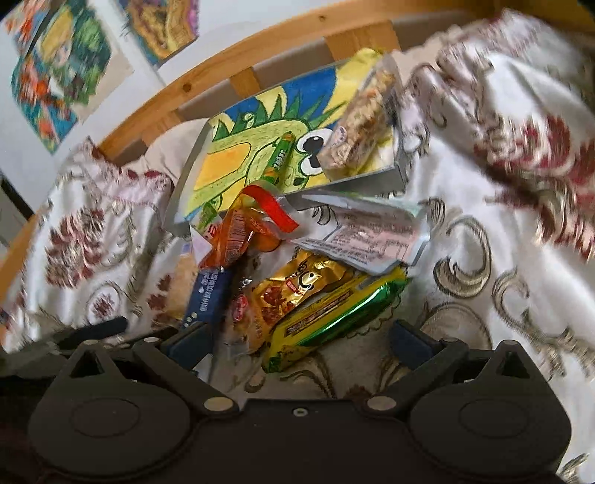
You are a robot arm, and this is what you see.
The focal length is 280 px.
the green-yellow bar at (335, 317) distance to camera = 163 millimetres.
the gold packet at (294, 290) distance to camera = 220 millimetres.
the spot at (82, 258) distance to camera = 408 millimetres.
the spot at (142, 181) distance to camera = 457 millimetres.
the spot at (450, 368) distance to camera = 67 millimetres.
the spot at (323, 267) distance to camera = 217 millimetres.
